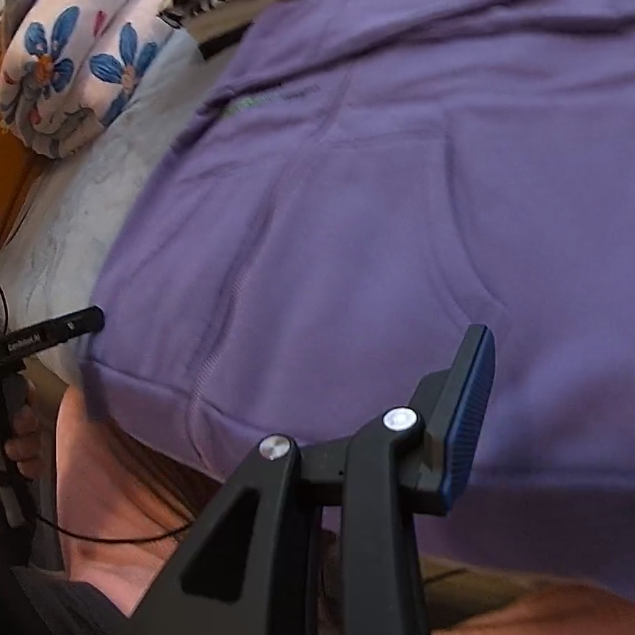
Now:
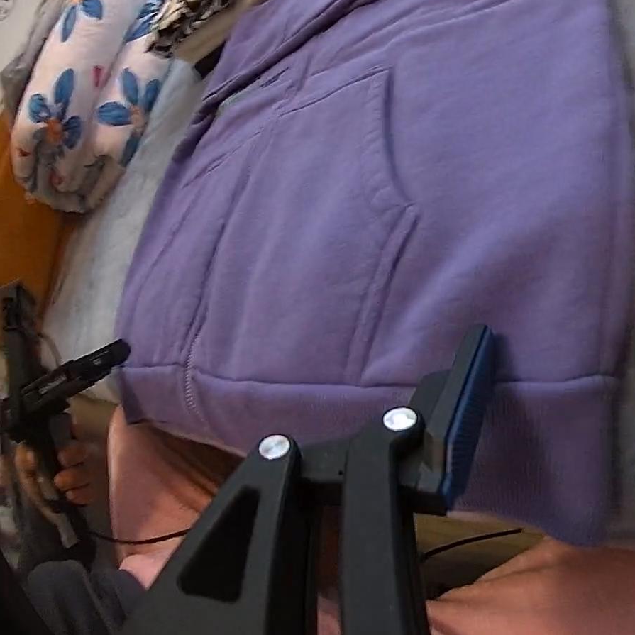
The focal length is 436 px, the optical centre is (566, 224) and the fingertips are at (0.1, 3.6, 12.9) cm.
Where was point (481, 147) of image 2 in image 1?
[560, 255]
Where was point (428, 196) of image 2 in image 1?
[508, 296]
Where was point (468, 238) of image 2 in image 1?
[552, 349]
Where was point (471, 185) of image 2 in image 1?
[554, 294]
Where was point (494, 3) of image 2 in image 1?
[560, 93]
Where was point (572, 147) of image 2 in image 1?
out of view
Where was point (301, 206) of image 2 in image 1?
[348, 264]
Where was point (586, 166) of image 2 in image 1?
out of view
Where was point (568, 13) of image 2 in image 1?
out of view
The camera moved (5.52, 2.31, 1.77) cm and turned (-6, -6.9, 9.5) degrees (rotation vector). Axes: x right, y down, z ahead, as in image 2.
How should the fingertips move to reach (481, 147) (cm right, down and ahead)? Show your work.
In image 1: (560, 255)
Lens distortion: small
Corrected for the turn = (560, 255) rotated by (6, 6.9, -9.5) degrees = (614, 206)
Shift in x = 614 - 481 = 133 px
Pixels from centre = 614 - 566 = 48 px
Depth = (focal length * move right - pixels from centre * move ahead) / shift = (436 * 5.52 - 48 * 1.77) / 133 = (2406.72 - 84.96) / 133 = 2321.76 / 133 = 17.5 cm
Right of the camera = (x - centre x) * depth / focal length = (481 - 566) * 17.5 / 436 = -3.4 cm
Down from the camera = (y - centre y) * depth / focal length = (147 - 224) * 17.5 / 436 = -3.1 cm
Offset = (right, down, depth) - fingertips = (-3.4, -3.1, 17.5) - (0.1, 3.6, 12.9) = (-3.5, -6.7, 4.6) cm
If I closed now, would that point be between the fingertips? no
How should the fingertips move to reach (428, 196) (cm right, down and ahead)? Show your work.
In image 1: (508, 296)
Lens distortion: small
Corrected for the turn = (508, 296) rotated by (6, 6.9, -9.5) degrees = (570, 254)
Shift in x = 570 - 428 = 142 px
Pixels from centre = 570 - 566 = 4 px
Depth = (focal length * move right - pixels from centre * move ahead) / shift = (436 * 5.52 - 4 * 1.77) / 142 = (2406.72 - 7.08) / 142 = 2399.64 / 142 = 16.9 cm
Right of the camera ~ -5.6 cm
Down from the camera ~ -1.1 cm
Offset = (right, down, depth) - fingertips = (-5.6, -1.1, 16.9) - (0.1, 3.6, 12.9) = (-5.7, -4.7, 4.0) cm
If I closed now, would that point be between the fingertips? no
